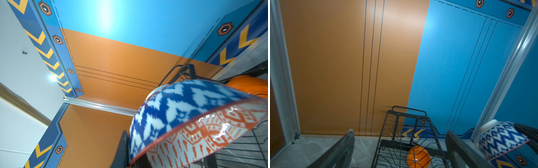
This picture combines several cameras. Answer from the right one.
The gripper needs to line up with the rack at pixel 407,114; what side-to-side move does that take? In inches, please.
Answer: 1.5 right
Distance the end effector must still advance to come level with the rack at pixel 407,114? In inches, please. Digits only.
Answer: 10.9
